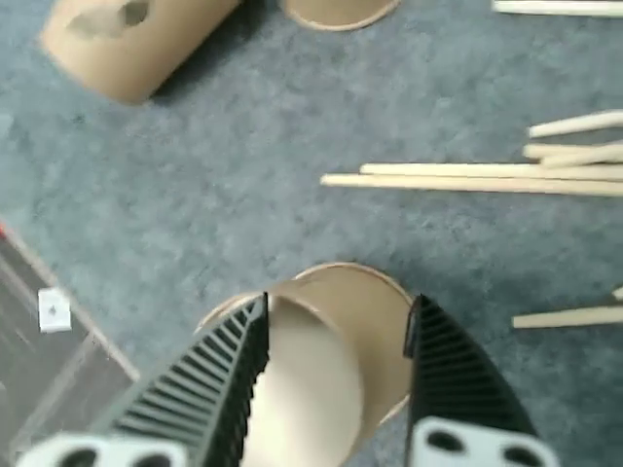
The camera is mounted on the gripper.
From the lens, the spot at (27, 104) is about two hundred fifty-seven millimetres away.
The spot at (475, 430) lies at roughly seventy-six millimetres from the camera.
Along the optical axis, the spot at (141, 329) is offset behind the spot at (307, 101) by fifty-one millimetres.
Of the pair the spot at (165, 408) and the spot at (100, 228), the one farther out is the spot at (100, 228).
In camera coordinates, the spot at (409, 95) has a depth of one hundred eighty-two millimetres.
